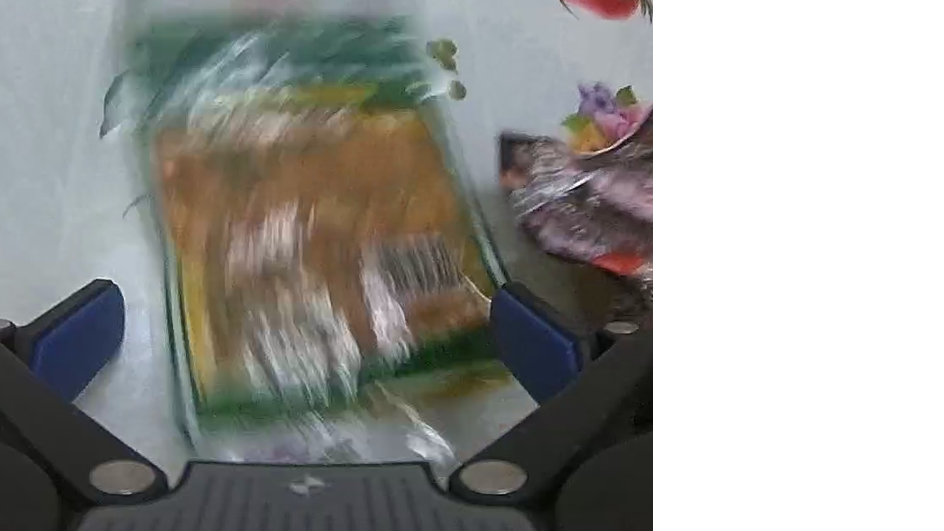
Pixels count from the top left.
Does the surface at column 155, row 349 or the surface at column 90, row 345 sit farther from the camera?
the surface at column 155, row 349
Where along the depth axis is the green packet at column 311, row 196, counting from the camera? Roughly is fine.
0.18 meters
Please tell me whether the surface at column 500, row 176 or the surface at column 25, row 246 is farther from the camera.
the surface at column 500, row 176
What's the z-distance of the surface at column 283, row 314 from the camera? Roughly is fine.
0.17 meters
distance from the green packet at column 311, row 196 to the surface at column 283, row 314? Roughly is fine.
0.04 meters
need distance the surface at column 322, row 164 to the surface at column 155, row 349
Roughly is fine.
0.07 meters
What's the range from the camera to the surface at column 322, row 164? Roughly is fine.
0.19 meters
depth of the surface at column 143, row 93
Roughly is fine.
0.18 meters
